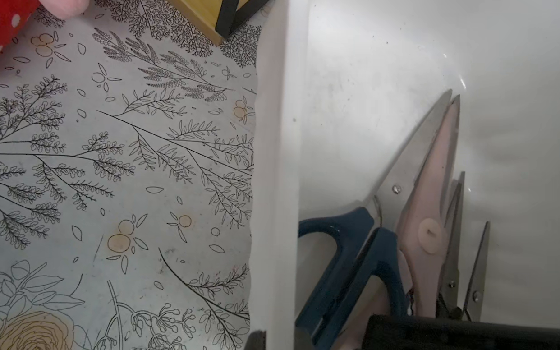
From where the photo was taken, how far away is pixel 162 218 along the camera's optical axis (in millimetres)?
201

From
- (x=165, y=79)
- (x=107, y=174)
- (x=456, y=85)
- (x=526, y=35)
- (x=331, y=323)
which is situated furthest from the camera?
(x=165, y=79)

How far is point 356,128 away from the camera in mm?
153

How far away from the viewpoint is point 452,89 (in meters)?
0.17

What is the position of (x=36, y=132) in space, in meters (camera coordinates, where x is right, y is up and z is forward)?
(-0.151, 0.024, 0.185)

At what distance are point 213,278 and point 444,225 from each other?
0.465ft

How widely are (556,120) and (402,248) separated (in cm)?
9.8

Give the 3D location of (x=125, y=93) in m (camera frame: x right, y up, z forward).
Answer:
(-0.111, 0.055, 0.215)

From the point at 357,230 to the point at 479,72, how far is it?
4.33 inches

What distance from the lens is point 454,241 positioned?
0.16m

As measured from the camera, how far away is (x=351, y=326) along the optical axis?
0.420 ft

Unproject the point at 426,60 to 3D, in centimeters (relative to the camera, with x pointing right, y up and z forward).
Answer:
(8.0, 5.9, 16.9)

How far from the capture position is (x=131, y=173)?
0.660ft

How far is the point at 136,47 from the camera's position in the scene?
0.23 m

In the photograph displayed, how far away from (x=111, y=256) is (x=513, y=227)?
0.749ft

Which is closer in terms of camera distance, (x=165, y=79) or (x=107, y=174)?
(x=107, y=174)

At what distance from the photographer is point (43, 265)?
0.17 m

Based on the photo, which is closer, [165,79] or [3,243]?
[3,243]

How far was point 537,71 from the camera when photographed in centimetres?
15.3

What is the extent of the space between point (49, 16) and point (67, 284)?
6.70 inches

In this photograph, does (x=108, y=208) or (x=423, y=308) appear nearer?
(x=423, y=308)

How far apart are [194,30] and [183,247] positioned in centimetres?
16.9

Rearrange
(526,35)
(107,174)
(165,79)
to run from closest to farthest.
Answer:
(526,35) → (107,174) → (165,79)
